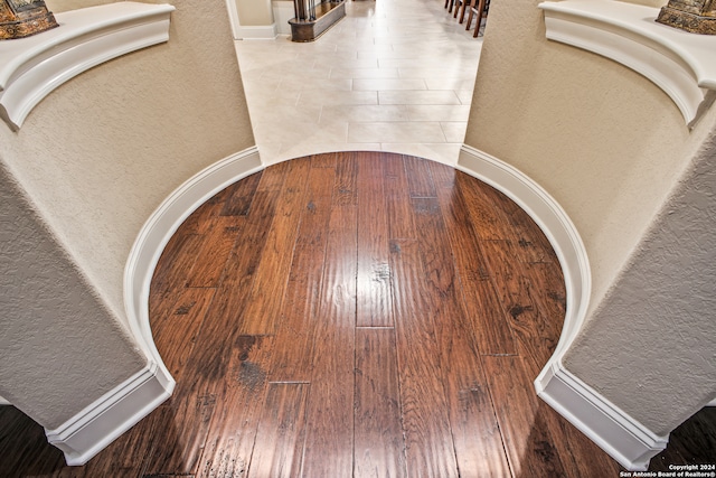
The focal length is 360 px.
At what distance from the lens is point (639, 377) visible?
917 mm

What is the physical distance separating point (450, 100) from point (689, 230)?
2764 millimetres

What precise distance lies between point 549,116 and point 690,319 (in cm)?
111

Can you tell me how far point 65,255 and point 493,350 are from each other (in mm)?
1294

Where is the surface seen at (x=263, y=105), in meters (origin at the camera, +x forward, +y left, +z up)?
(3.12, 0.81, 1.14)

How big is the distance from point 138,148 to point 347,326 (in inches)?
43.7

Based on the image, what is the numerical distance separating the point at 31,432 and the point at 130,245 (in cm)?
66

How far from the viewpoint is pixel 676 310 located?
792mm

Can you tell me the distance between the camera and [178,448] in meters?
1.07

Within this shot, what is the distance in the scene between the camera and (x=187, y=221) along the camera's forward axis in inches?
72.9

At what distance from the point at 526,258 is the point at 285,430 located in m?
1.23

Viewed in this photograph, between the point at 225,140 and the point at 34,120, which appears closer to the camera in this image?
the point at 34,120

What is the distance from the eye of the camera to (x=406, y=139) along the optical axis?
2596 millimetres

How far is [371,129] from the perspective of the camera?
2.72 m

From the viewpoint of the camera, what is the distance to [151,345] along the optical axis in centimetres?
128

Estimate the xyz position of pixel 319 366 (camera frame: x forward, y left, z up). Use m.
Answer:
(1.26, 0.13, -0.44)

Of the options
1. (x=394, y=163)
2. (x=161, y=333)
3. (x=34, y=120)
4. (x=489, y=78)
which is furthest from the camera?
(x=394, y=163)

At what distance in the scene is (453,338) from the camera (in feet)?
4.40

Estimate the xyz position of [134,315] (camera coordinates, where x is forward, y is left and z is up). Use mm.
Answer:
(1293, 794, -271)

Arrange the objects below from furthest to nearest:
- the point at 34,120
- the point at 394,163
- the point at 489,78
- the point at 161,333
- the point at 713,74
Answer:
the point at 394,163, the point at 489,78, the point at 161,333, the point at 34,120, the point at 713,74

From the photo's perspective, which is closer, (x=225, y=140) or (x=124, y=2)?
(x=124, y=2)

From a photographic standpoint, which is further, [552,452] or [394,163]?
[394,163]

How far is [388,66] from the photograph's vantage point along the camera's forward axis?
12.9ft
